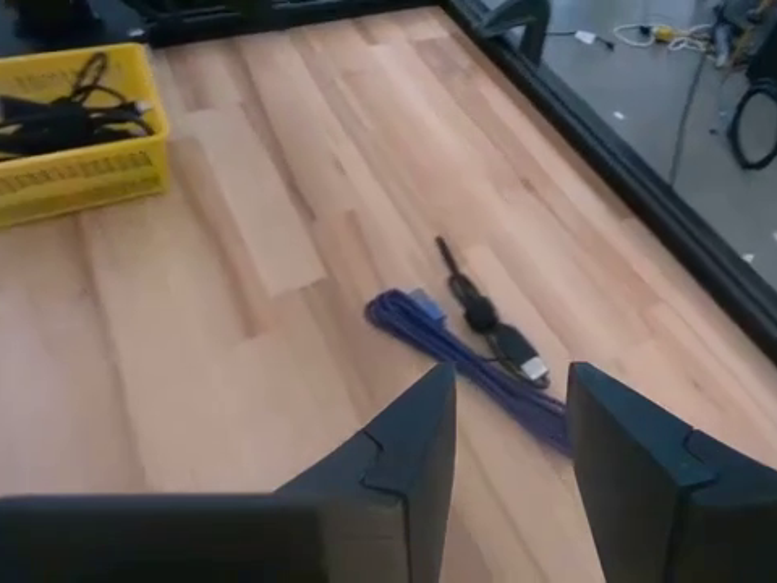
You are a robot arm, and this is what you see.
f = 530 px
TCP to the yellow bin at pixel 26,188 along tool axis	24 cm
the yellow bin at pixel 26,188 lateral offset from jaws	left: 29 cm
